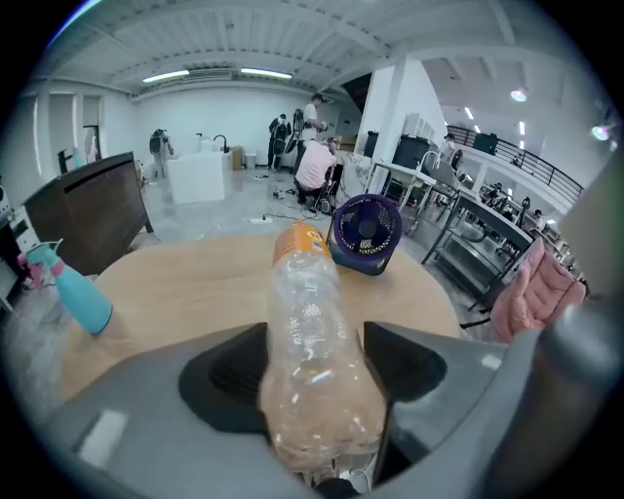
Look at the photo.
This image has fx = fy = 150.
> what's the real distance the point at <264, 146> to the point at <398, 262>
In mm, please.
4979 mm
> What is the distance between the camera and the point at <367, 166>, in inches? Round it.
78 in
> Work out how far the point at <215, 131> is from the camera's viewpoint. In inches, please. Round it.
118 in
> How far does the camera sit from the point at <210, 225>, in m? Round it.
1.18 m
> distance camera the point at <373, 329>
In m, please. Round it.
0.08 m
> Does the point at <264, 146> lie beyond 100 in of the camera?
yes
